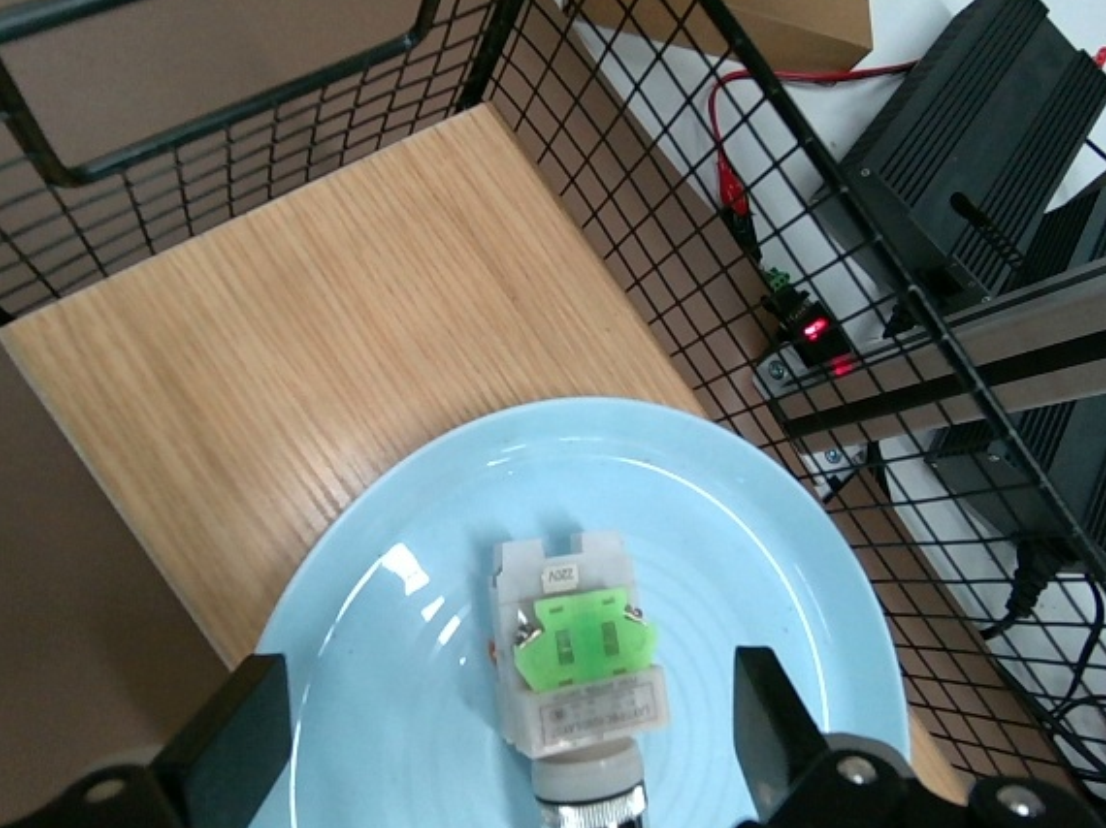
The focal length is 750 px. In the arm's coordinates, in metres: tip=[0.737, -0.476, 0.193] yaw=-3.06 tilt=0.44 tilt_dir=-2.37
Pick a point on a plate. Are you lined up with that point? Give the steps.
Plate: at (383, 621)
Going straight down, the gripper lands at: (494, 653)
Error right in the image ≈ -0.025 m
Error up in the image ≈ 0.007 m
Image right, in the arm's axes = (cos(yaw), sin(yaw)) = (cos(-3.06), sin(-3.06)) = (-0.997, -0.082)
Image up, in the arm's axes = (-sin(yaw), cos(yaw)) = (0.082, -0.997)
Move = error right × image right + error up × image up = -0.025 × (-0.997, -0.082) + 0.007 × (0.082, -0.997) = (0.025, -0.005) m
Target = tip + move = (0.737, -0.476) + (0.025, -0.005) = (0.762, -0.481) m
Distance to move = √(0.025² + (-0.005)²) = 0.025 m
Lined up (within 0.02 m)? 0.025 ≥ 0.02, so no
